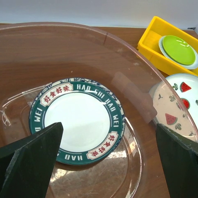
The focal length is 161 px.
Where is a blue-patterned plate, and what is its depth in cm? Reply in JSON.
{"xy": [70, 79], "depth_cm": 40.8}
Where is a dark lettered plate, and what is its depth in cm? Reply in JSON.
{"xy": [78, 119], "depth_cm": 36.3}
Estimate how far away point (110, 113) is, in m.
0.395
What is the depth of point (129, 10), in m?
0.636
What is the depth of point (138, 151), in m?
0.396
